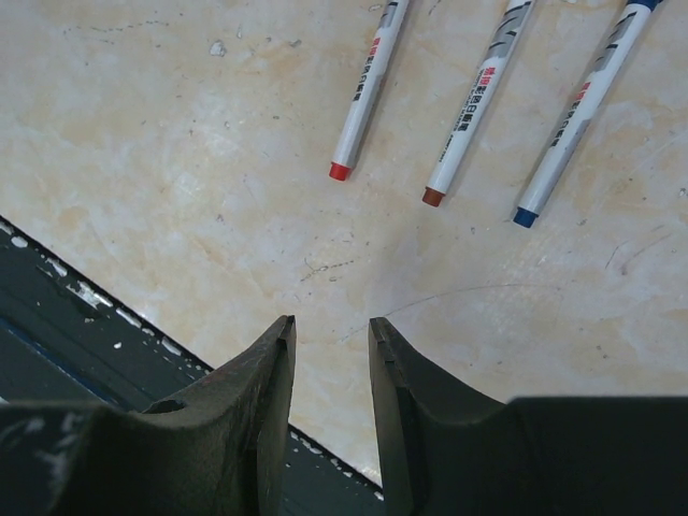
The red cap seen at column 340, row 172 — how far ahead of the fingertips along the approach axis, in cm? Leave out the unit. 9.0
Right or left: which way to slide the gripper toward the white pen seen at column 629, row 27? right
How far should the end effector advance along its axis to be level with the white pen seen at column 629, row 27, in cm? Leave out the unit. 10.4
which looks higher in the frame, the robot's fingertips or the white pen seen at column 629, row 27 the white pen seen at column 629, row 27
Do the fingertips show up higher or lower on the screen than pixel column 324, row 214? lower
